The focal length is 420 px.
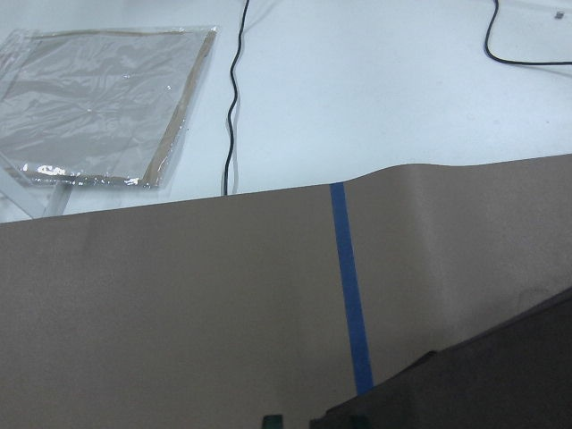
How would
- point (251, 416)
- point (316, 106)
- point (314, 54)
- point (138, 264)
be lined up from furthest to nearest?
point (314, 54) → point (316, 106) → point (138, 264) → point (251, 416)

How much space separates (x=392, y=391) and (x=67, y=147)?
46.5 cm

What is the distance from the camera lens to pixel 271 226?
0.299 metres

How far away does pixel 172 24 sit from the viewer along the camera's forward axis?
631mm

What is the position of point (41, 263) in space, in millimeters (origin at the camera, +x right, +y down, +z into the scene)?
(-185, 35, 313)

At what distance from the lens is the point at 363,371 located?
0.786ft

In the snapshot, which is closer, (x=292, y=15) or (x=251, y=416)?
(x=251, y=416)

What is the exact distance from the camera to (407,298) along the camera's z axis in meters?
0.257

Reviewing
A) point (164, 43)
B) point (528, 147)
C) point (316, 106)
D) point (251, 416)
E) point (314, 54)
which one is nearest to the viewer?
point (251, 416)

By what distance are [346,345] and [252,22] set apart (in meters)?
0.515

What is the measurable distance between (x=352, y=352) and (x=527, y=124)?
0.342 metres

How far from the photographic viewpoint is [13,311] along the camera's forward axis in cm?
29.5

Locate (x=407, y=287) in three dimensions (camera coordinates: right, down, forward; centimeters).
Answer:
(7.6, 4.4, 26.1)

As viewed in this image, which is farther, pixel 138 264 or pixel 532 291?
pixel 138 264

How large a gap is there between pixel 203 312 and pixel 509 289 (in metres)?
0.192

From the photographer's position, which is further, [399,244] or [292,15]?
[292,15]

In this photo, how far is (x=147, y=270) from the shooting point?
0.969 ft

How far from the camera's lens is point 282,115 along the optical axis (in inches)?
19.69

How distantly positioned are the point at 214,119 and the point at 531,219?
0.368m

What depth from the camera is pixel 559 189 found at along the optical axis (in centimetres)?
28.0

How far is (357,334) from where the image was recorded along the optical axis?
0.823ft

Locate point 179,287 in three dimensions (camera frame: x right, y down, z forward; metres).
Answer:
(-0.073, 0.048, 0.285)

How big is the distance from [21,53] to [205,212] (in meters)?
0.539
